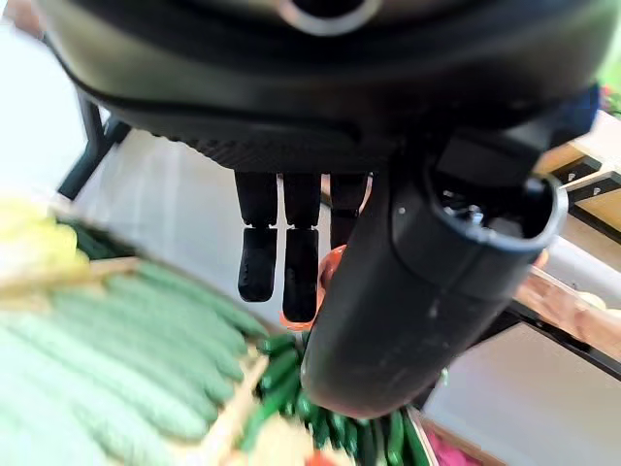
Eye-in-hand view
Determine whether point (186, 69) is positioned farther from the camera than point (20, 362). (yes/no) No.
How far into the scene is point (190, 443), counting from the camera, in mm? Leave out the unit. 344
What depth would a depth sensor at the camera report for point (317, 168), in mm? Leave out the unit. 91
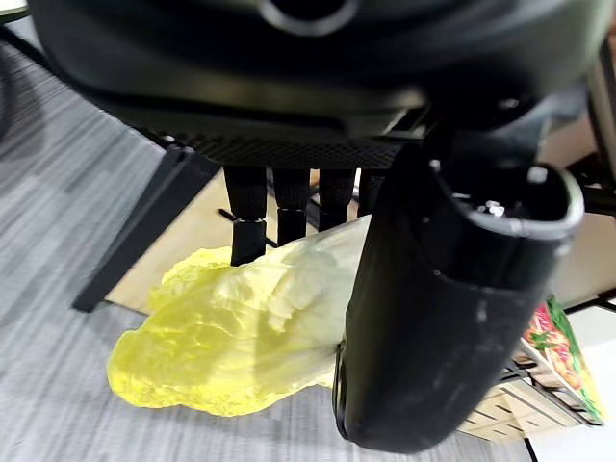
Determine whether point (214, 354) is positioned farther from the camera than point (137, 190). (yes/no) No.
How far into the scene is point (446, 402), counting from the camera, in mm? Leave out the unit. 67
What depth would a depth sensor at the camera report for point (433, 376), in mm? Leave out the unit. 63
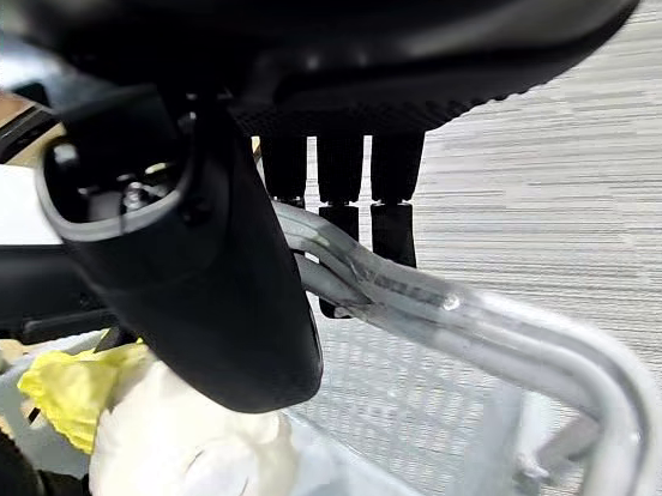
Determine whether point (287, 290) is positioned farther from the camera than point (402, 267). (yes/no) No.
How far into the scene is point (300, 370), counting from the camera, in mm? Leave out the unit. 90
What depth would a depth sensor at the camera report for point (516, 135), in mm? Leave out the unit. 1004
